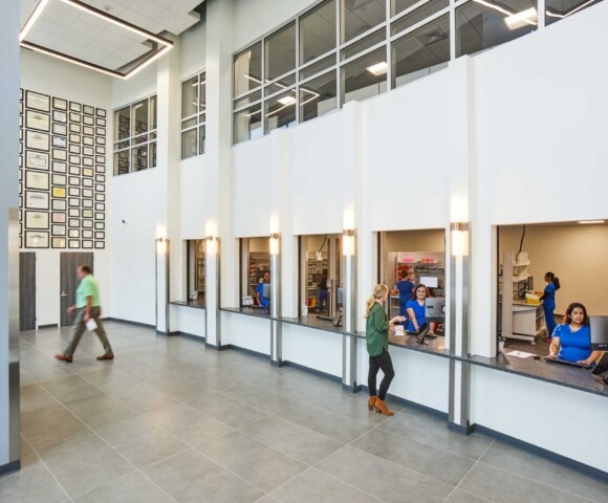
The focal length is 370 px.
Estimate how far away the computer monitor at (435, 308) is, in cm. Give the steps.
Opposite edges: (435, 297), (435, 320)
Physical span ≈ 31.3 cm
Apparent span = 320 - 297 = 23 px
Depth = focal length × physical span / apparent span = 370 × 31.3 / 23 = 503.5 cm
